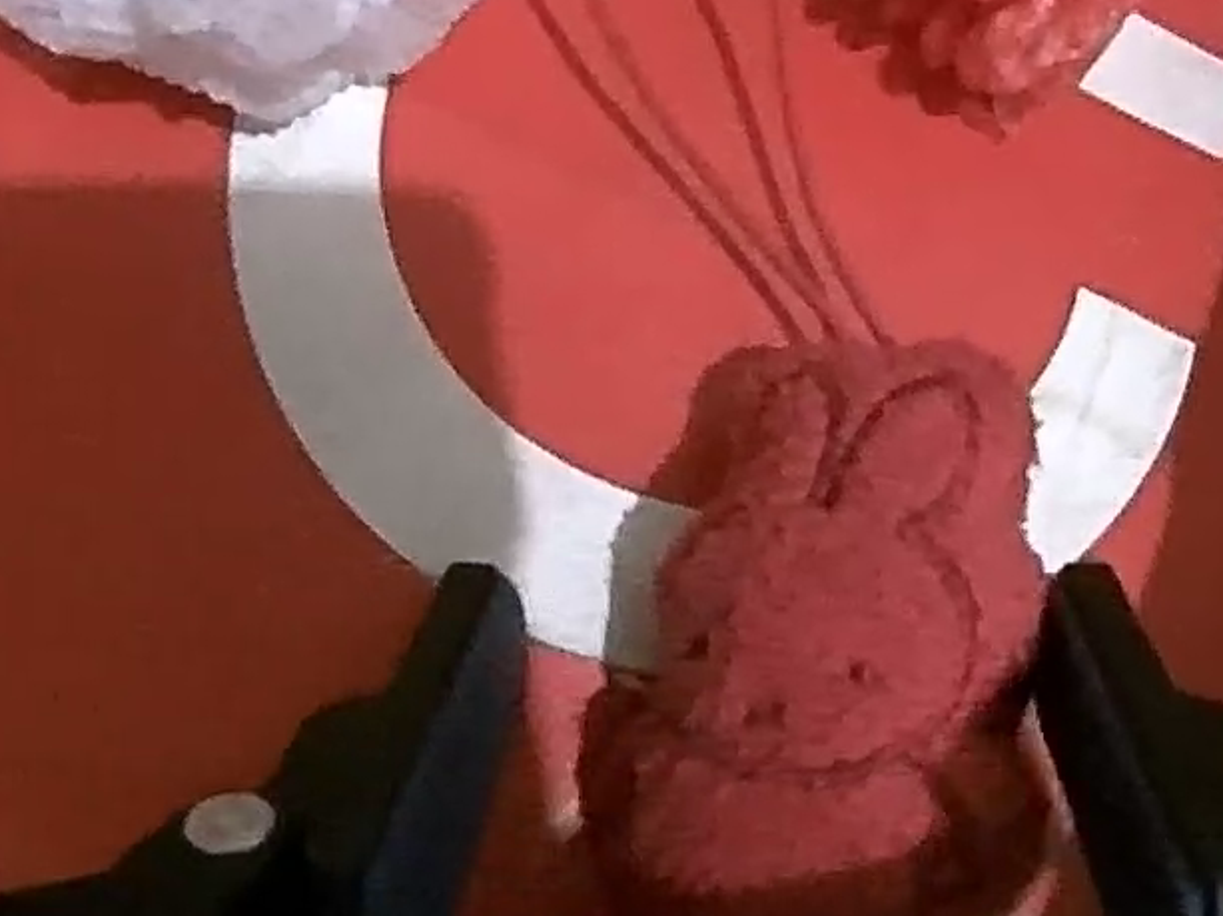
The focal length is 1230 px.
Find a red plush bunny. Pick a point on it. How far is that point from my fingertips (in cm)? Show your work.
Where the fingertips would meet: at (783, 619), depth ≈ 12.9 cm
Red plush bunny: at (820, 793), depth ≈ 10.5 cm
Forward = object depth − fingertip depth = 10.5 − 12.9 = -2.4 cm
Right of the fingertips ≈ 0.3 cm
Down from the fingertips ≈ 1.0 cm
Total distance = √(forward² + right² + down²) = √((-2.4)² + 0.3² + 1.0²) = 2.6 cm
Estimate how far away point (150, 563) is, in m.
0.123
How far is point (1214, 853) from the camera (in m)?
0.075
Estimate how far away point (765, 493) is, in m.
0.122
